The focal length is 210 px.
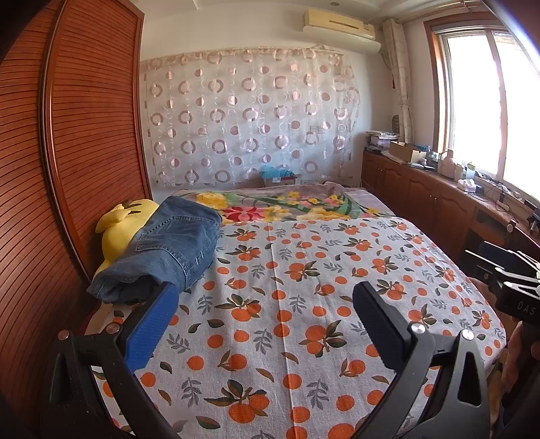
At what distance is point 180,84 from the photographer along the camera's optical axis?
5.262 feet

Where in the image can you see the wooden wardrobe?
(68,169)

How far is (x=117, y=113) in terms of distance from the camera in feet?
2.443

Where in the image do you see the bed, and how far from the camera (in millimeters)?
(304, 338), 232 millimeters

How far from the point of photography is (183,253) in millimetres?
299

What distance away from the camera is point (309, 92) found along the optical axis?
1.770 meters

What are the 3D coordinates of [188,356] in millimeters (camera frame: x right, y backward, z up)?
(-93, -207, -157)

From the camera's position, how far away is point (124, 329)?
6.2cm

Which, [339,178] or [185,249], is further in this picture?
[339,178]

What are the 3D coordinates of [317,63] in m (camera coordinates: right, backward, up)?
(0.544, -1.617, 1.695)

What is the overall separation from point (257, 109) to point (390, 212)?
153.9cm

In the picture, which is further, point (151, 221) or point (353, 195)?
point (353, 195)

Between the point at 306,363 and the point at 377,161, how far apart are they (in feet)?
7.213

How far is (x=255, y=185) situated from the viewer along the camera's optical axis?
219.1 cm

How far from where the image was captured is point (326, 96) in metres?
1.793

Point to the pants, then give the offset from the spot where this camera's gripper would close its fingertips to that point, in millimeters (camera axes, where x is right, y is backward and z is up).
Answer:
[169, 246], offset (-143, -159, 6)

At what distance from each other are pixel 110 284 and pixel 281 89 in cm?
213.5

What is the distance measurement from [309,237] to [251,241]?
0.124 metres

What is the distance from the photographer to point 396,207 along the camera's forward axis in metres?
1.677

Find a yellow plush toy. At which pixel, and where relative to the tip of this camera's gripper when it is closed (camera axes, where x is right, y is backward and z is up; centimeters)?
(125,226), offset (-49.9, -49.6, 3.8)

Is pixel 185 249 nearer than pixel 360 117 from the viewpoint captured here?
Yes
